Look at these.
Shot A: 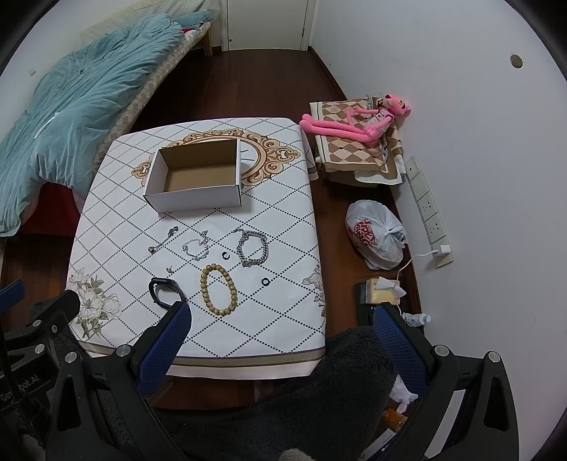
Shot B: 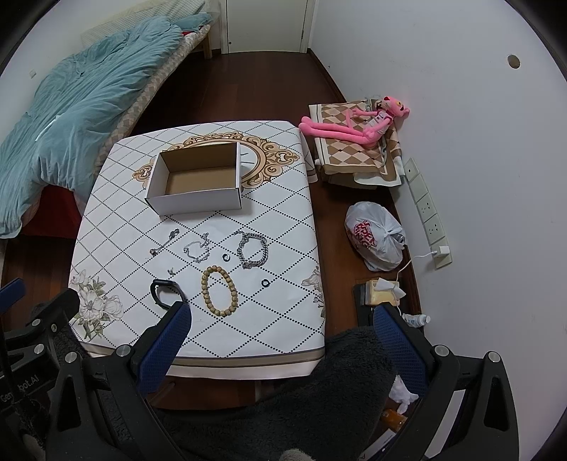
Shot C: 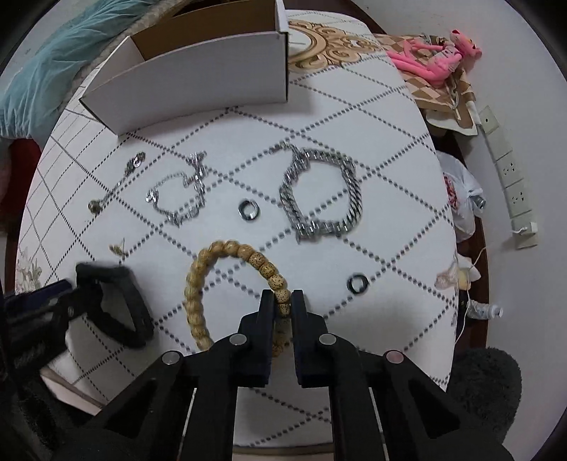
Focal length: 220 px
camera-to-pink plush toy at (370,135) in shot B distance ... 70.9 centimeters
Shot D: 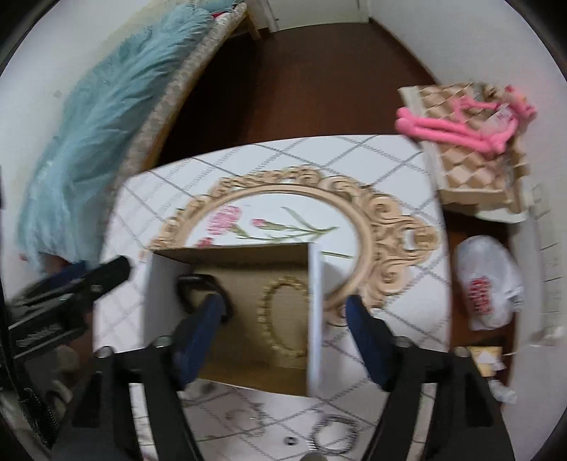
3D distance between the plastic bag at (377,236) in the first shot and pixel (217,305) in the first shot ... 58.8 centimeters
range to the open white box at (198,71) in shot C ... 11.4 centimeters
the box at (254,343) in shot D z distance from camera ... 21.9 centimeters
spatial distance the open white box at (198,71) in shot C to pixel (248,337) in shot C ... 17.1 centimeters
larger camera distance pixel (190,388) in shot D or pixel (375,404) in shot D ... Pixel (190,388) in shot D
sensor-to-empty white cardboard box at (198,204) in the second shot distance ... 38.6 centimeters
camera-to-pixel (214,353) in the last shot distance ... 22.7 centimeters
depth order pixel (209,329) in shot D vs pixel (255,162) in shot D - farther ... Pixel (255,162) in shot D
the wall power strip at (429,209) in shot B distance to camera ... 66.7 centimeters
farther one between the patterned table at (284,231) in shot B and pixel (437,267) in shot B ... Pixel (437,267) in shot B
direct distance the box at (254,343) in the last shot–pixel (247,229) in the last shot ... 13.3 centimeters
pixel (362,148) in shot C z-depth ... 14.8 centimeters
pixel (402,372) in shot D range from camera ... 5.8 centimeters
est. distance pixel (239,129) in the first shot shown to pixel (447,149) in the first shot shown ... 65.5 centimeters
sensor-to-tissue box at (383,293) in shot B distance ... 73.0 centimeters
